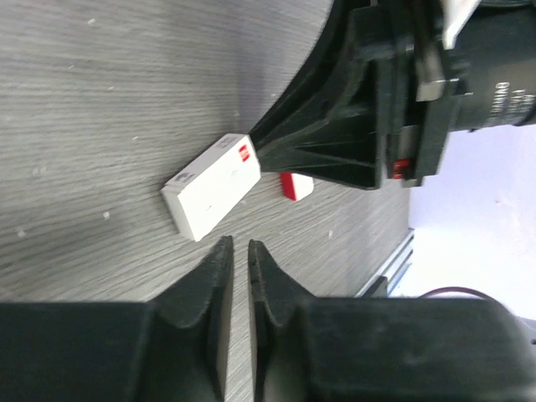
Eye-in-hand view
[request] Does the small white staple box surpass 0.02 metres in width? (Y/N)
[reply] Y
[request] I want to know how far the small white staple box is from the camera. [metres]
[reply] about 0.182 metres
